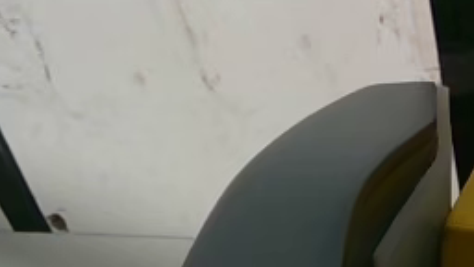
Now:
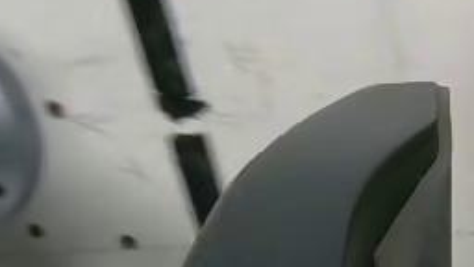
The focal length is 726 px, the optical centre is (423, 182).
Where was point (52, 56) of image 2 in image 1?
out of view
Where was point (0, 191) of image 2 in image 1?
out of view
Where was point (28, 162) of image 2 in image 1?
out of view
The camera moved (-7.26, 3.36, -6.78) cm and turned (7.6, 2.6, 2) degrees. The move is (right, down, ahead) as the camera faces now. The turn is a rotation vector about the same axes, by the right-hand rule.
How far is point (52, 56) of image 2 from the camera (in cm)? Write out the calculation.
Same point in image 1: out of view, so can't triangulate
Estimated depth ≈ 31.9 cm
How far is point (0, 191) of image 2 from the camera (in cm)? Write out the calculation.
Same point in image 1: out of view, so can't triangulate
Estimated depth ≈ 34.7 cm
